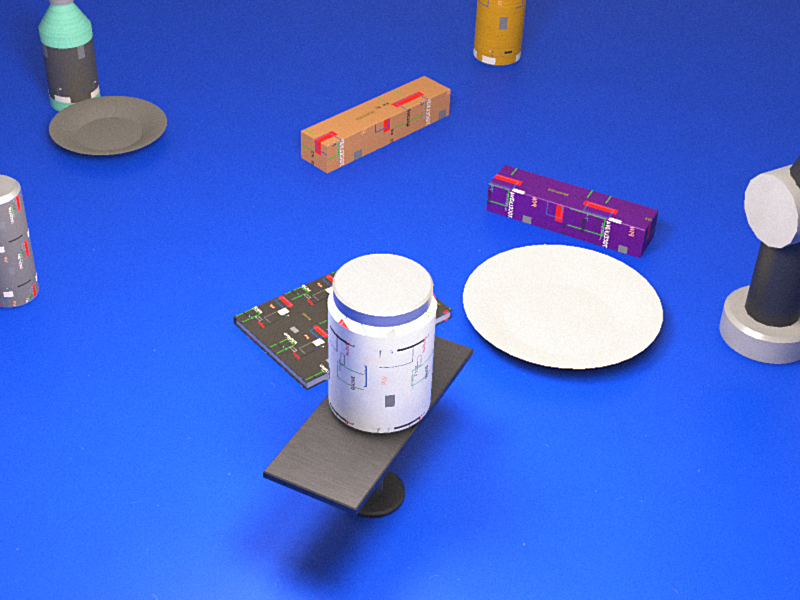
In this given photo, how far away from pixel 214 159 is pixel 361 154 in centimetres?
17.9

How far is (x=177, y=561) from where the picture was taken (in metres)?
1.054

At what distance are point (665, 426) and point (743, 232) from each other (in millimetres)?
355

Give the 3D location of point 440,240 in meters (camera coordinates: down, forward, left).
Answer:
(-0.067, 1.427, -0.046)

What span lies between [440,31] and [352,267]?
3.031 feet

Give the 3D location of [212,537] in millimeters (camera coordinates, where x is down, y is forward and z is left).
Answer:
(201, 1076, 159)

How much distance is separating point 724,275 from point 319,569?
0.597 meters

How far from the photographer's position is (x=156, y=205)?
146.4cm

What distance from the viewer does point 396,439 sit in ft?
3.357

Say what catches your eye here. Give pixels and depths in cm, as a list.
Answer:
- box (572, 210): 141.8 cm
- jar (381, 343): 96.2 cm

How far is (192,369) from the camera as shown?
1.243 metres

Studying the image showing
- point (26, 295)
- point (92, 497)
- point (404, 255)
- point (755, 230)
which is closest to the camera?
point (92, 497)

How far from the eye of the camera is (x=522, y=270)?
1367 mm

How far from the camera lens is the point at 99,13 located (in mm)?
1847

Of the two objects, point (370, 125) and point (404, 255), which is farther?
point (370, 125)

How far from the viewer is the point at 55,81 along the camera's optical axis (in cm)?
159.7

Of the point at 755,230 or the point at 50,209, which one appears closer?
the point at 755,230

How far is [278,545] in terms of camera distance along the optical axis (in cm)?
107.1
